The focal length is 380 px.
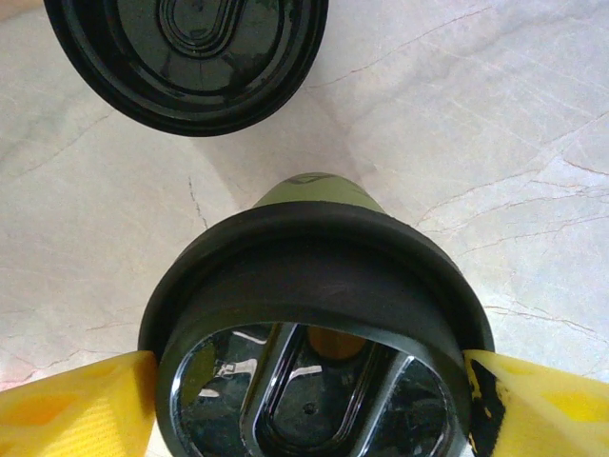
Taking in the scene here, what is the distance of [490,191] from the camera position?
18.3 centimetres

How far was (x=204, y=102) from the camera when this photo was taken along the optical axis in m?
0.141

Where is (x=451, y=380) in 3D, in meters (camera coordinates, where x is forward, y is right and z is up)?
(0.074, 0.030, -0.030)

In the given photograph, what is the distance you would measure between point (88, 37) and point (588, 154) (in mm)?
214

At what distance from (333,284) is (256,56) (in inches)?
4.13

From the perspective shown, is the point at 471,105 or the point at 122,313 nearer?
the point at 471,105

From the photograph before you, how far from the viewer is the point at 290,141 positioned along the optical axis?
180mm

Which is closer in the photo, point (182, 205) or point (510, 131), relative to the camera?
point (510, 131)

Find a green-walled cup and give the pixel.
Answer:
[314, 190]

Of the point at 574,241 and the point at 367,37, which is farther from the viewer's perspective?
the point at 574,241

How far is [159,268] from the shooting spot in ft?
0.685

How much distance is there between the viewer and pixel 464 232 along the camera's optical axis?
0.192m

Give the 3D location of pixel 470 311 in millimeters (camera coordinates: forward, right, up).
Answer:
(86, 40, -19)

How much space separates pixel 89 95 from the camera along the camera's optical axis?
0.177 metres

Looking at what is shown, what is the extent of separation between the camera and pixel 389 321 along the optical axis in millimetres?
67

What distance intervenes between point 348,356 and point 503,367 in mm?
32

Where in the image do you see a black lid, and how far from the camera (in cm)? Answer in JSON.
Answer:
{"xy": [314, 286], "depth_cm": 7.0}

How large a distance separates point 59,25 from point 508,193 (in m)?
0.197

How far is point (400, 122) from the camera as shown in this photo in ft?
0.571
